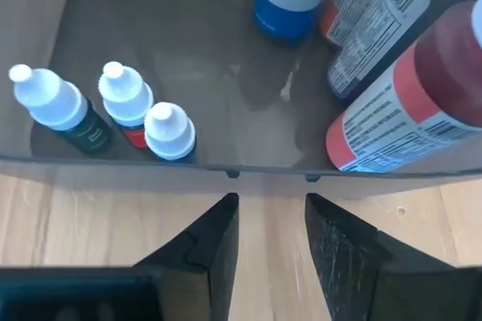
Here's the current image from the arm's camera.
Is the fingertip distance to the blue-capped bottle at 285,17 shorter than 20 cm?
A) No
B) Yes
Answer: B
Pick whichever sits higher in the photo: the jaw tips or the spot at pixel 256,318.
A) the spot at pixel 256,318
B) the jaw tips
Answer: B
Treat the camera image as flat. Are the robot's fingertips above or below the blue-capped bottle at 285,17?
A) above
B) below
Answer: B
